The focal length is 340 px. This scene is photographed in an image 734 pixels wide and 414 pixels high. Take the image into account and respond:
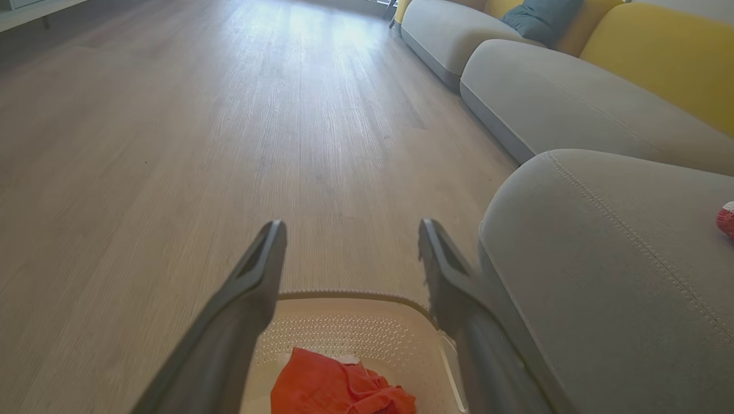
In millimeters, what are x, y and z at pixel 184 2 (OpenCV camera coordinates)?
(-1202, -1345, 2130)

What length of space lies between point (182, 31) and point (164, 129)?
1.031 meters

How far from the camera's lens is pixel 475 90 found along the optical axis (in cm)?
159.3

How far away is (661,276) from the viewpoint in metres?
0.406

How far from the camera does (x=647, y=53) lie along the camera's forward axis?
53.93 inches

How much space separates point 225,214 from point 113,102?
2.112ft

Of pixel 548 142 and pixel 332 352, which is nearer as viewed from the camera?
pixel 332 352

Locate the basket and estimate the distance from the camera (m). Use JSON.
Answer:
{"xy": [364, 327], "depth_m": 0.541}

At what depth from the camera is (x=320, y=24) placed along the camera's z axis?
8.028 ft

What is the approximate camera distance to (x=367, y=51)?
2.141 m

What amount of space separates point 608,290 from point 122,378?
690 millimetres

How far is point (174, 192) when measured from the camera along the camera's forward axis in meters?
0.802

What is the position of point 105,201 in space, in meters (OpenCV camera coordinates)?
(-0.577, -0.012, 0.734)

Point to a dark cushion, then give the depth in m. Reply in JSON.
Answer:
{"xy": [545, 4], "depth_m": 1.777}

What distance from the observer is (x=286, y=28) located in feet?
7.063

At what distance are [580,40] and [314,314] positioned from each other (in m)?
1.959

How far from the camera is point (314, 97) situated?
1.405 m

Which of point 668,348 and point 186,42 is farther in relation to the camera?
point 186,42

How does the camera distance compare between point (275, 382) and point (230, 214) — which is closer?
point (275, 382)
